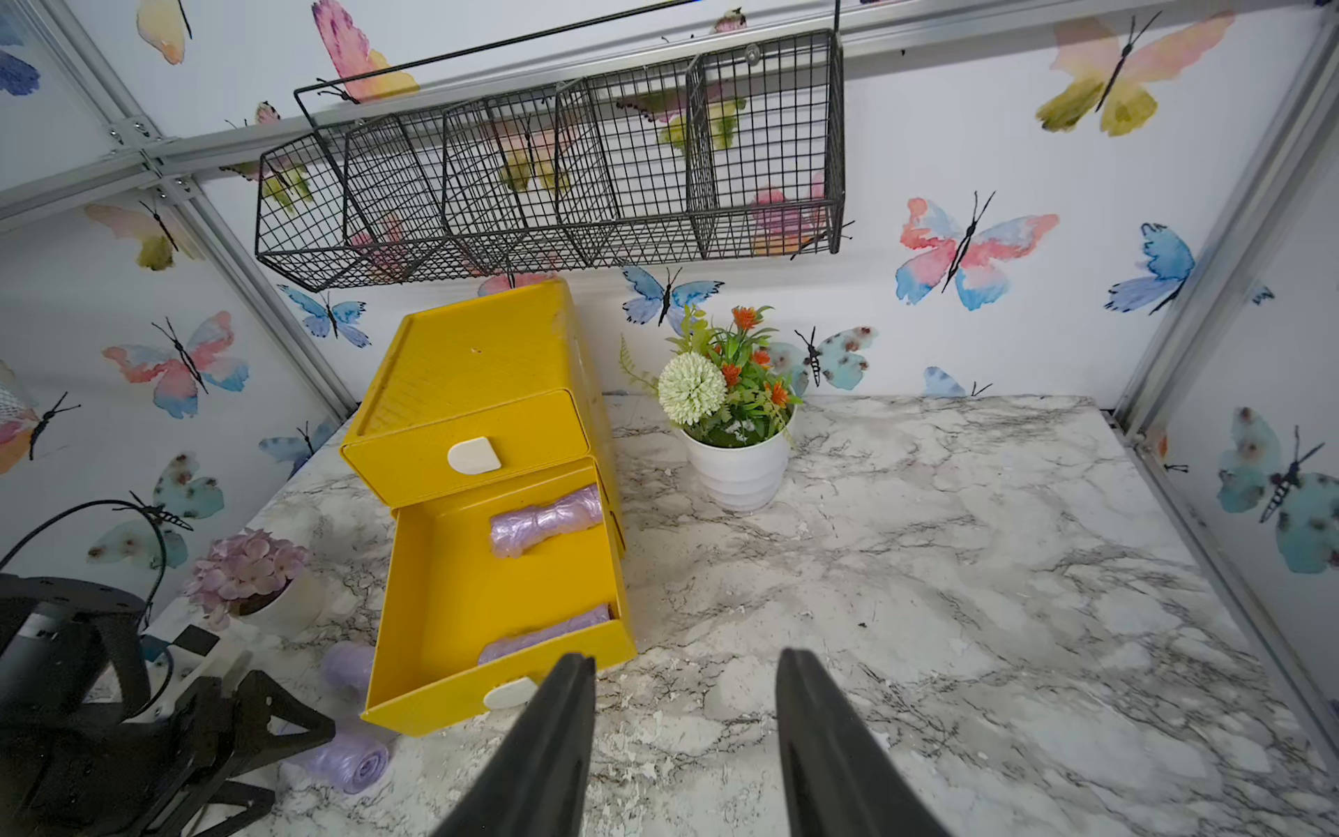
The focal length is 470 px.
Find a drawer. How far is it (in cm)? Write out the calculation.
Location: (532, 431)
Edges: (362, 476), (581, 423)
Apparent size = √((581 - 362)² + (476 - 423)²) = 225 px
True size ≈ 18.3 cm
Distance = focal length · true size / apparent size = 470 · 18.3 / 225 = 38.2 cm
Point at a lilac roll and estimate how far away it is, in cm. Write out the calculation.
Location: (523, 527)
Edges: (491, 541), (601, 505)
Apparent size = √((601 - 491)² + (541 - 505)²) = 116 px
True size ≈ 10.2 cm
Distance = focal length · true size / apparent size = 470 · 10.2 / 116 = 41.3 cm
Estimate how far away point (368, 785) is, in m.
0.398
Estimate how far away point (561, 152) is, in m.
0.499
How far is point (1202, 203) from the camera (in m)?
0.433
